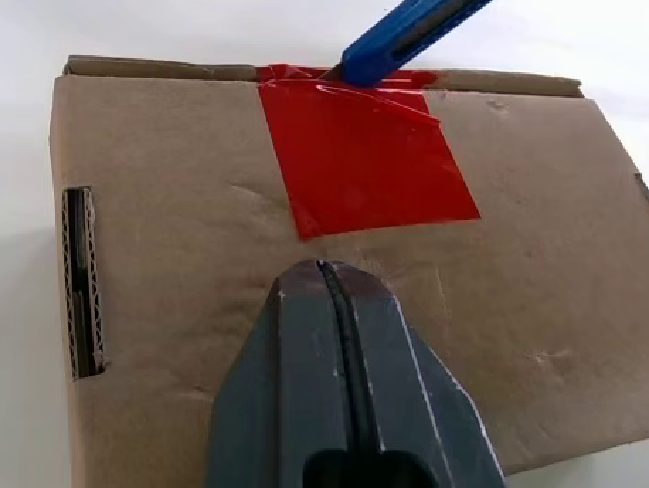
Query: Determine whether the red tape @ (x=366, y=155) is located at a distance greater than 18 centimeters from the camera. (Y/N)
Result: N
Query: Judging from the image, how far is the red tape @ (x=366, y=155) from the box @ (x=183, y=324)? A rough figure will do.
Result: roughly 6 centimeters
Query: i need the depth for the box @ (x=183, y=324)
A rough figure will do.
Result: roughly 9 centimeters
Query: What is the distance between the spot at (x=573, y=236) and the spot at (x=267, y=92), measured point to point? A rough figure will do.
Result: roughly 8 centimeters
